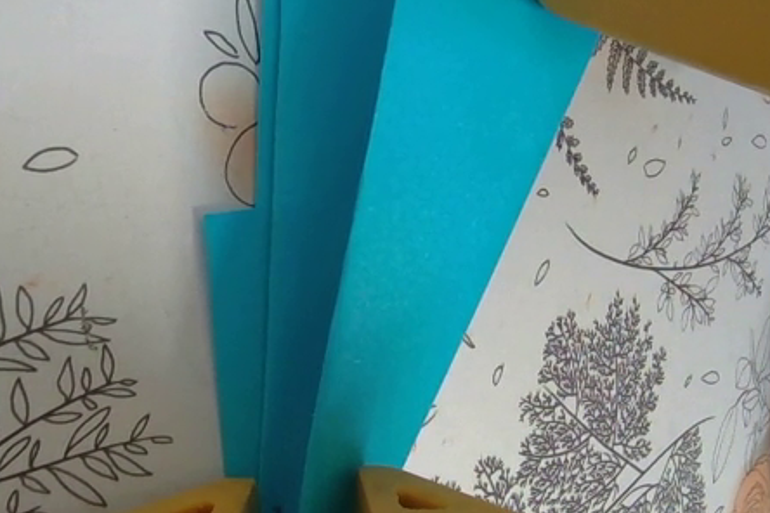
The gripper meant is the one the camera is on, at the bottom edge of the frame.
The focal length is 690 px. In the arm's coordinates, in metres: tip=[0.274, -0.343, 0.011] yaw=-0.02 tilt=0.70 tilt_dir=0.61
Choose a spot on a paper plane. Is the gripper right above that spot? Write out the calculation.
Paper plane: pixel (349, 181)
Going straight down, the gripper lands at: (303, 503)
Offset right in the image ≈ 0.003 m
Offset up in the image ≈ 0.043 m
Image right, in the arm's axes = (cos(yaw), sin(yaw)) = (cos(-0.02), sin(-0.02)) = (1.000, -0.020)
Image up, in the arm's axes = (-sin(yaw), cos(yaw)) = (0.020, 1.000)
Move = offset right × image right + offset up × image up = 0.003 × (1.000, -0.020) + 0.043 × (0.020, 1.000) = (0.004, 0.043) m
New position = tip + move = (0.274, -0.343) + (0.004, 0.043) = (0.278, -0.300) m
Distance to move = √(0.004² + 0.043²) = 0.043 m
Lined up (within 0.02 m)? 0.043 ≥ 0.02, so no
